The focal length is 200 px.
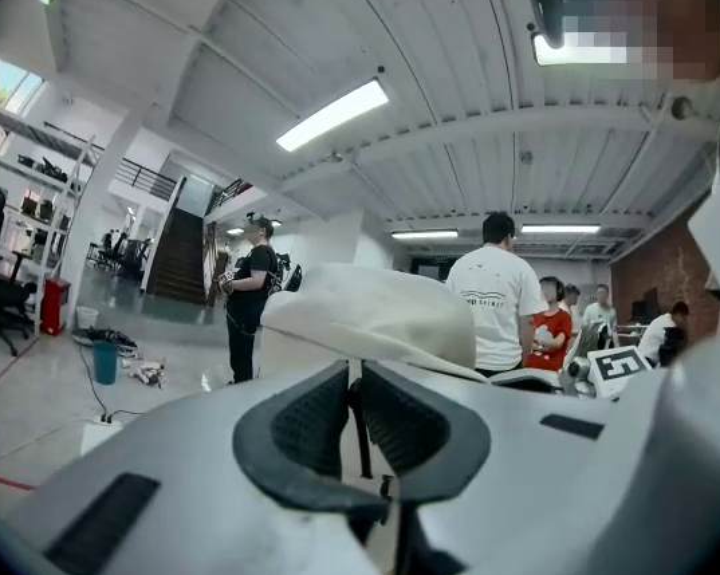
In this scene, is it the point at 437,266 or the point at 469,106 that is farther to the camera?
the point at 437,266

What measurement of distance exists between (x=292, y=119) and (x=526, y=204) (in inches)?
130.87

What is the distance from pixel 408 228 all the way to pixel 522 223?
6.594 ft

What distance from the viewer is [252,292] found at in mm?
1485

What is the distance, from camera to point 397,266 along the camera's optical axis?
14.915 feet

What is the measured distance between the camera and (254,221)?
1574 millimetres

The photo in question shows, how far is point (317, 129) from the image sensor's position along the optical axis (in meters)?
1.387

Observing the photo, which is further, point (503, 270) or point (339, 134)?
point (339, 134)

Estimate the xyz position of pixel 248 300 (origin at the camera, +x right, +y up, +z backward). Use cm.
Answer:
(-87.5, -11.8, -147.9)

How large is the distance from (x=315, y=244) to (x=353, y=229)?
0.916 m

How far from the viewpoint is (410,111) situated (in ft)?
4.716

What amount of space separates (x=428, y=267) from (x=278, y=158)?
3837 millimetres

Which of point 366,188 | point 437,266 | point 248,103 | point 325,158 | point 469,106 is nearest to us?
point 469,106

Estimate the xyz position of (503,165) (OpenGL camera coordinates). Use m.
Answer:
(1.670, 1.360, -1.807)

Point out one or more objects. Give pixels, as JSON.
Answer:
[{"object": "bag", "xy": [378, 310]}]

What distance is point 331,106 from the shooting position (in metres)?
1.143

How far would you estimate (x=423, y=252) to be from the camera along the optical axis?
15.361 feet

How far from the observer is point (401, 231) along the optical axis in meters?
3.388
